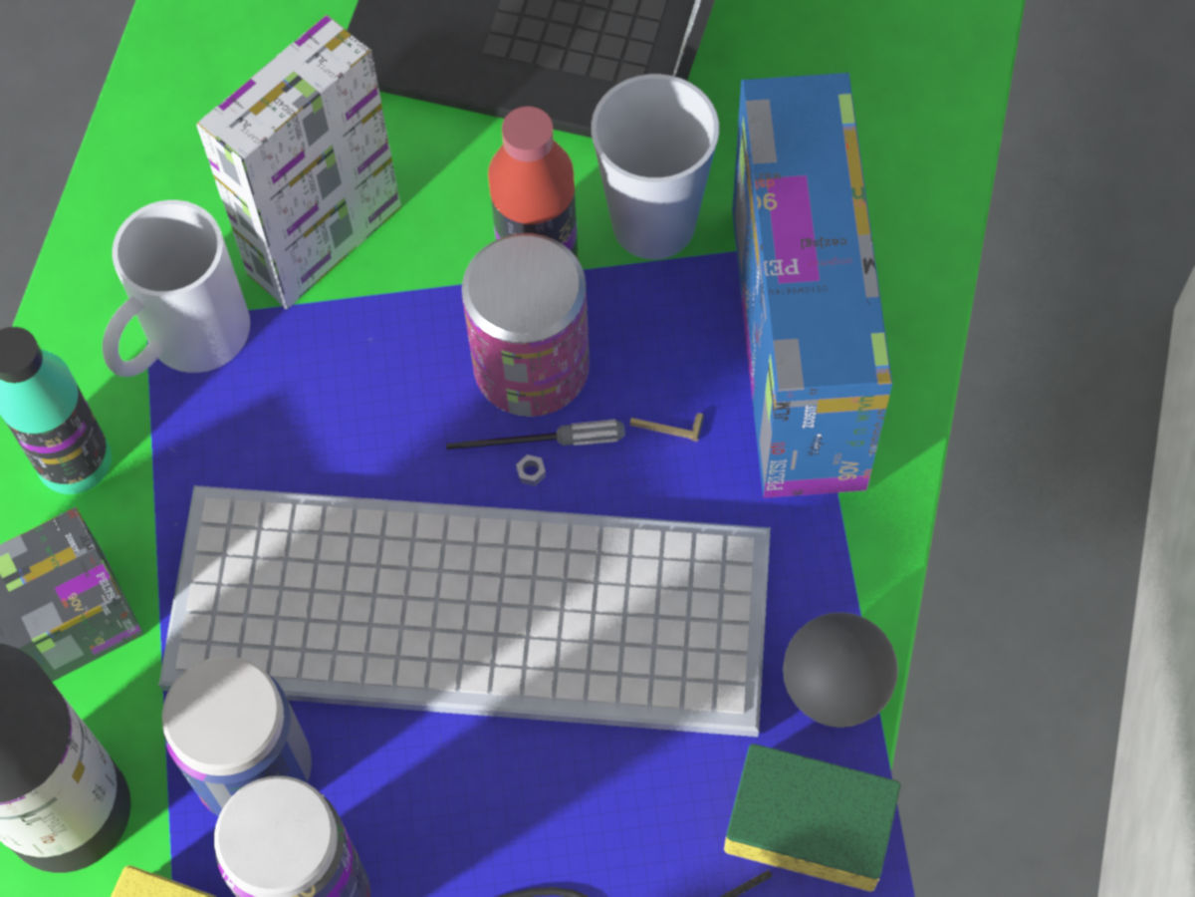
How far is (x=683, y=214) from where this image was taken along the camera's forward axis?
1.368 metres

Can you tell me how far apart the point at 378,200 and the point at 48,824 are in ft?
1.514

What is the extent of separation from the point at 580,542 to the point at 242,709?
0.804 ft

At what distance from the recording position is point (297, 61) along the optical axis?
50.13 inches

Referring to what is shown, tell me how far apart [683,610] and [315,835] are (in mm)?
292

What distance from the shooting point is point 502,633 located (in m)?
1.297

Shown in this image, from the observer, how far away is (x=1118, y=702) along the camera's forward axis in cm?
220.8

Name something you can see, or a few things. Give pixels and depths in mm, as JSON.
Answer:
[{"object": "bottle", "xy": [533, 181], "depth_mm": 1292}]

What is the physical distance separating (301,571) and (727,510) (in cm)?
26.5

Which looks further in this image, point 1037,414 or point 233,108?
point 1037,414

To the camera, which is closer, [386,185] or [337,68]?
[337,68]

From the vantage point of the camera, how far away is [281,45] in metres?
1.497

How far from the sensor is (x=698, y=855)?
1255mm

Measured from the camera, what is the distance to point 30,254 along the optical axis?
2.450 metres

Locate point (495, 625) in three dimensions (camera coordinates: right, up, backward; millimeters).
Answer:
(-61, -106, -1301)

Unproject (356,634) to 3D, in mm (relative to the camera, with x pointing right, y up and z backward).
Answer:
(-145, -111, -1297)

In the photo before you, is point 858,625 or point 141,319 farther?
point 141,319

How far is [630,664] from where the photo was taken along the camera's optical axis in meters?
1.286
